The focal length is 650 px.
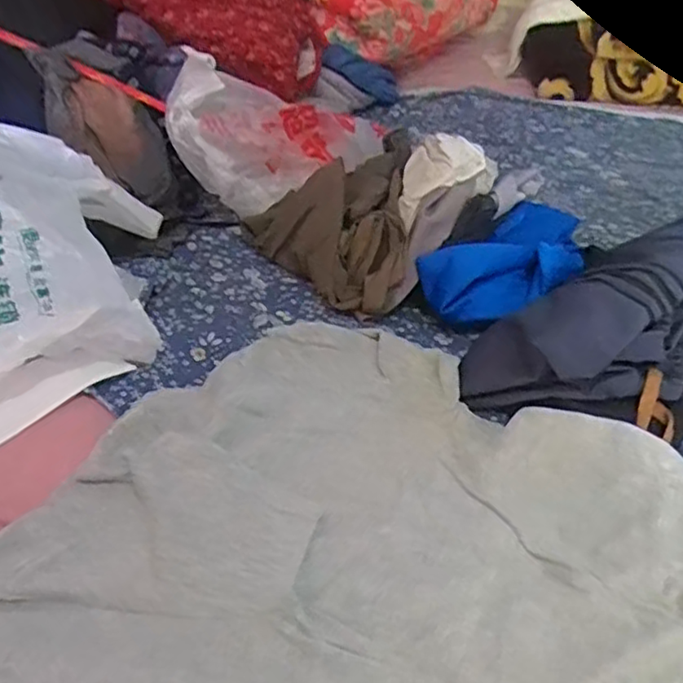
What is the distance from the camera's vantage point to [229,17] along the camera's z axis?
109.0 cm

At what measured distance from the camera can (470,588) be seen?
0.423 metres

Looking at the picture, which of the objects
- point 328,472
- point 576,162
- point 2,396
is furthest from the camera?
point 576,162

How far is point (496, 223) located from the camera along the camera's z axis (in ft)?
2.474

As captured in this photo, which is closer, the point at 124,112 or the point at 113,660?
the point at 113,660

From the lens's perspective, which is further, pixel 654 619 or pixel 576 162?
pixel 576 162

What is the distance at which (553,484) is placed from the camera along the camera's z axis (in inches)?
19.17

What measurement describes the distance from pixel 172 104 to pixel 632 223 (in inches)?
24.86

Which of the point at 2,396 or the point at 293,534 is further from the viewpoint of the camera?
the point at 2,396

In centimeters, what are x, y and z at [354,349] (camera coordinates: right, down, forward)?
(1.2, 0.7, 62.5)

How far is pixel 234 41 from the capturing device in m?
1.089

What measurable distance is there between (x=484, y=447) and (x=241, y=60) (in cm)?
87.4

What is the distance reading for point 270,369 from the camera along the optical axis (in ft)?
2.014

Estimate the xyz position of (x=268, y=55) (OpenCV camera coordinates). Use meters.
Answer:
(-0.124, -0.486, 1.102)

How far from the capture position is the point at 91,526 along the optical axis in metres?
0.474

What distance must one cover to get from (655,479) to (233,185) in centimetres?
61.9

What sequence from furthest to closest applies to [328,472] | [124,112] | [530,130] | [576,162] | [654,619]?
[530,130] → [576,162] → [124,112] → [328,472] → [654,619]

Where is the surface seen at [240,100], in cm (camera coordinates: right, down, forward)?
(-12.8, -30.6, 82.6)

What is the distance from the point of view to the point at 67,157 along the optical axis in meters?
0.704

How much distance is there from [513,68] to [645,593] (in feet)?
4.357

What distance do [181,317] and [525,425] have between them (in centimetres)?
38.4

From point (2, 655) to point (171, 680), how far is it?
11.4 centimetres

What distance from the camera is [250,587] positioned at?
1.396ft
